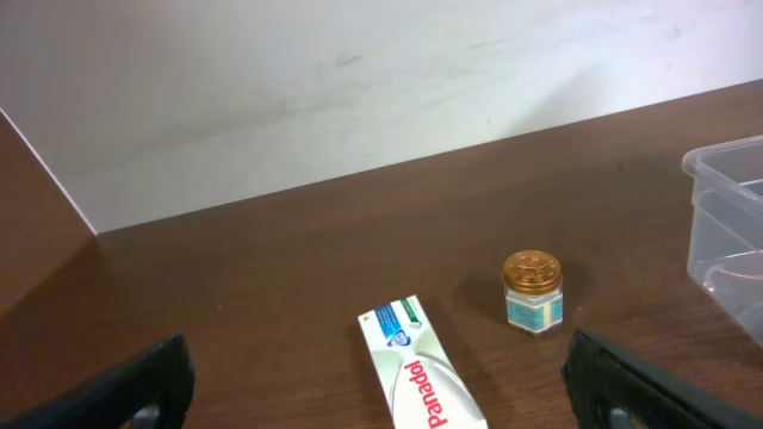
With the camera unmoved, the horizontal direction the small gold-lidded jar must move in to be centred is left.
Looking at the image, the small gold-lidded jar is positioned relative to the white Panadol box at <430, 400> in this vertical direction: up.
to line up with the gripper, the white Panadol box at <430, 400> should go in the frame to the left.
